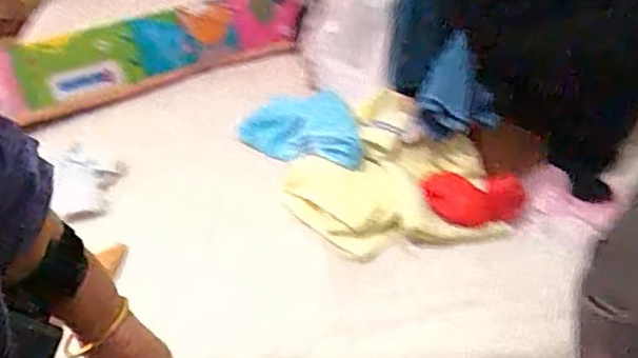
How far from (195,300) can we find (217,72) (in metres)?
0.498

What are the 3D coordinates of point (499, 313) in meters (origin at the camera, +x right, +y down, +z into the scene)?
(0.250, 0.186, 0.905)

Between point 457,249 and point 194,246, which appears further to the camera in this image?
point 194,246

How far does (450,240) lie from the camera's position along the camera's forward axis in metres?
0.969

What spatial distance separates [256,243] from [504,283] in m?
0.402

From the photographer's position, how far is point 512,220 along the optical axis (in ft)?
3.224

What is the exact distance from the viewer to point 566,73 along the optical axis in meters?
1.375

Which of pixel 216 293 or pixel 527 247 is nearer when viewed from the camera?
pixel 527 247

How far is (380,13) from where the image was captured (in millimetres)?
1109

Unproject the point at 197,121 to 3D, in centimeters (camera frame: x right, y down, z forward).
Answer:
(-24.0, -11.3, 129.1)

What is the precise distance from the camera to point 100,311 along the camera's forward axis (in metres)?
0.498

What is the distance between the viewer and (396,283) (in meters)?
0.950

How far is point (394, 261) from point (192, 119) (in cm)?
55.0

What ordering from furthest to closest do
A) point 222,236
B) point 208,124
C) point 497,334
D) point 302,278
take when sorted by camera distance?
point 208,124 > point 222,236 > point 302,278 > point 497,334

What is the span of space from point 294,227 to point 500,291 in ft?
1.077

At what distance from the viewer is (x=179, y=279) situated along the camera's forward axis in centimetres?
112.7

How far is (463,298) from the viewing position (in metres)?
0.926

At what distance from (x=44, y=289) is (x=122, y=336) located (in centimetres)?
7.0

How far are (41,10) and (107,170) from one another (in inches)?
41.62

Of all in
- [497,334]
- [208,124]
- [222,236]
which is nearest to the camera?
[497,334]

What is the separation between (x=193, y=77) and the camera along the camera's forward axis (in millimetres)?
1372

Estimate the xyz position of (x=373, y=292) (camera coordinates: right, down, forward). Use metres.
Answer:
(0.079, 0.165, 0.952)

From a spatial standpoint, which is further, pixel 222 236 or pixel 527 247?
pixel 222 236
